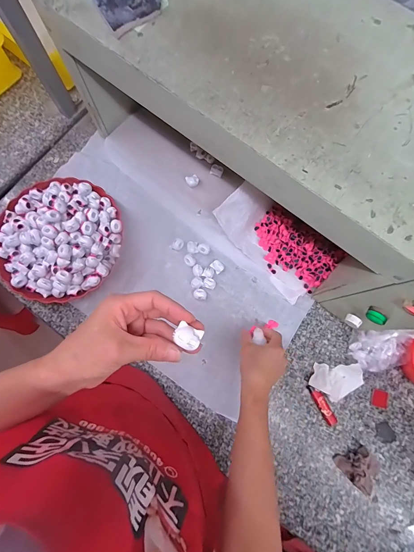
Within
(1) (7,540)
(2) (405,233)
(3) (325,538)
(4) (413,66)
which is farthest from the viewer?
(3) (325,538)

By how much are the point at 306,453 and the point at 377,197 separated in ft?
1.509

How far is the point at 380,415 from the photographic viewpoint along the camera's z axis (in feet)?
1.796

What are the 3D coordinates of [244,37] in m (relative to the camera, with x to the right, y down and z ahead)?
(0.046, -0.291, 0.342)

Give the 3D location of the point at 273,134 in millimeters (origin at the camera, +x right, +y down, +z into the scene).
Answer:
(75, -161, 323)

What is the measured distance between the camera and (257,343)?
48.2 cm

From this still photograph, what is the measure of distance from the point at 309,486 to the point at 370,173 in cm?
52.3

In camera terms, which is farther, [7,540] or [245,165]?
[245,165]

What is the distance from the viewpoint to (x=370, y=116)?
0.329 meters

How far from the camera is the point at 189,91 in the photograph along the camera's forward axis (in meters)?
0.329

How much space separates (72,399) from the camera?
0.318 metres

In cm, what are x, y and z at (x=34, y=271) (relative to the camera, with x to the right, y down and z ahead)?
(-31.5, -0.9, 51.3)

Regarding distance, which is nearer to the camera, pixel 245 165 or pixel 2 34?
pixel 245 165

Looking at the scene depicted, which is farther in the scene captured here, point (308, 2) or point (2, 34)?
point (2, 34)

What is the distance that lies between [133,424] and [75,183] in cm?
45.1

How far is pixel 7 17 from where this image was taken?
43.4cm

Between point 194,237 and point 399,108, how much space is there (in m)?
0.375

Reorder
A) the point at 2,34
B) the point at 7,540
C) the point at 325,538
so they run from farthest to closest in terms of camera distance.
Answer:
the point at 2,34
the point at 325,538
the point at 7,540

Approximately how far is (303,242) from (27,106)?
0.685 metres

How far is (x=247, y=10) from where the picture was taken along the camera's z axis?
35.1cm

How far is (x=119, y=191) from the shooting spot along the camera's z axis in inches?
24.01

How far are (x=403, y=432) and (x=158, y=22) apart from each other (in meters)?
0.758

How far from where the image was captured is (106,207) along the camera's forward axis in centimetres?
55.1
